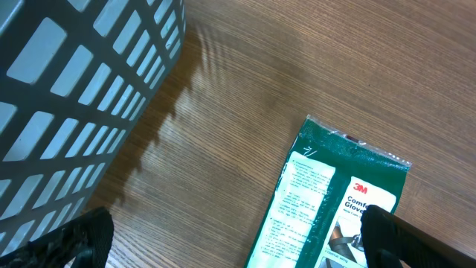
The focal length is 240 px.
Along the gripper's forward direction, how far do the fingertips have left to the packet?
Answer:
0.151 m
Along the gripper's forward direction, how far do the fingertips have left to the grey lattice basket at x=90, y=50?
Answer:
0.057 m
What translation, sideways and vertical only, points the jaws at the grey lattice basket?
Answer:
0.075 m to the left and 0.057 m up
Which side would I find the packet on relative to my fingers, left or right?
Answer:
right
